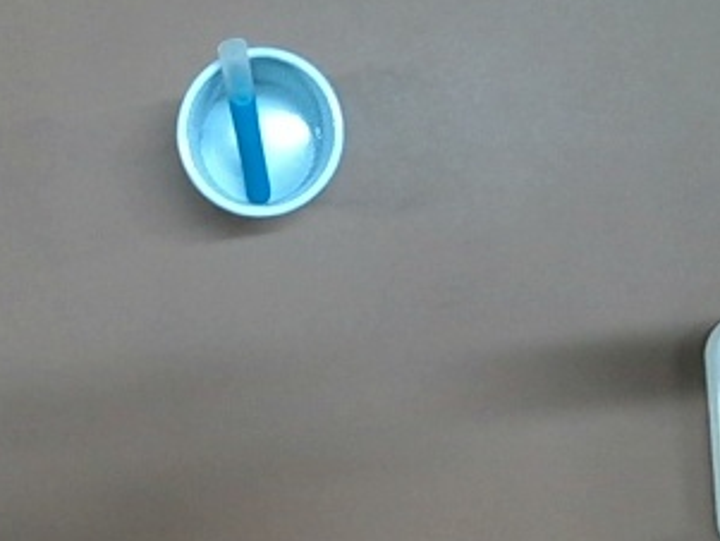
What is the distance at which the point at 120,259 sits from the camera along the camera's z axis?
0.60 m

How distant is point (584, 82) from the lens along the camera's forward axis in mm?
621

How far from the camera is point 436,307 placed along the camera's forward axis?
619 millimetres

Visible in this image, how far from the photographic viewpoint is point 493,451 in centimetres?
62.7

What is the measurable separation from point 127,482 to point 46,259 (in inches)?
6.26

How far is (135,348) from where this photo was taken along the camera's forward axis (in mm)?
601

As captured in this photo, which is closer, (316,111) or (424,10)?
(316,111)

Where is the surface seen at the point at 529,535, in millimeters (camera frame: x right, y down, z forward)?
(115, 180, 632)

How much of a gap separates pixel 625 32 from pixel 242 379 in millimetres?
328

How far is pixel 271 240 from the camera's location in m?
0.61

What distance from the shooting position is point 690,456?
0.64 m

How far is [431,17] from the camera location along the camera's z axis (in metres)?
0.61

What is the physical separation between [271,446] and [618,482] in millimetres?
235

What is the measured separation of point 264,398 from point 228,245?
10.4 centimetres

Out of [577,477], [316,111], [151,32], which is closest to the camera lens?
[316,111]

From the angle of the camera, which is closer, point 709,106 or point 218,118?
point 218,118

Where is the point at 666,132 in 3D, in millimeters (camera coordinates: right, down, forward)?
(193, -86, 627)

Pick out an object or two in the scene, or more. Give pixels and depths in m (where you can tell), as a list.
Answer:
- cup (302, 168)
- marker (247, 142): 0.547 m
